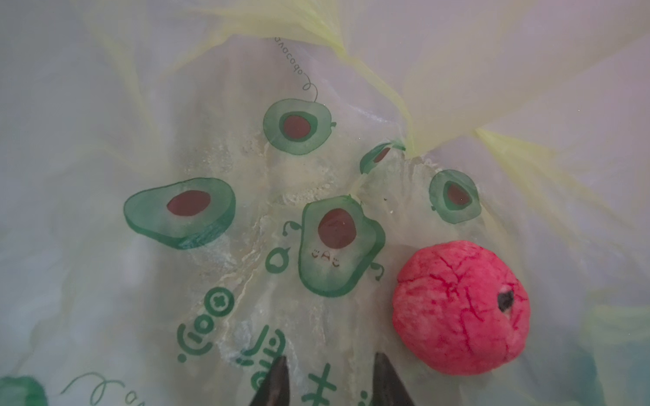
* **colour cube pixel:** Not found
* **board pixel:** Not in frame
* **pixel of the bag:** (225, 176)
